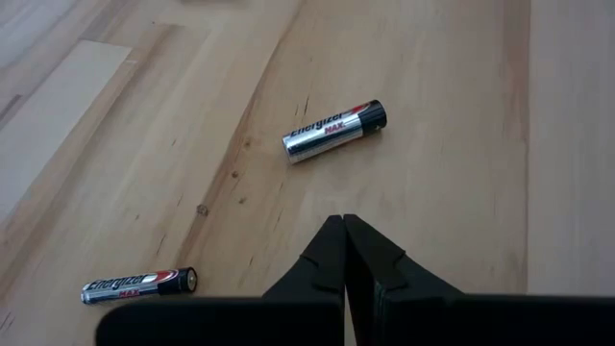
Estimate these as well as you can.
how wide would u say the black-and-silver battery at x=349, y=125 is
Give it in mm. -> To fit around the black-and-silver battery at x=349, y=125, the fingers should spread 14 mm.
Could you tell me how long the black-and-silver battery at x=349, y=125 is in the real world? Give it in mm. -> The span of the black-and-silver battery at x=349, y=125 along its longest direction is 50 mm.
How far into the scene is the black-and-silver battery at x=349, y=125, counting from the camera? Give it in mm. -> The black-and-silver battery at x=349, y=125 lies at roughly 144 mm from the camera.
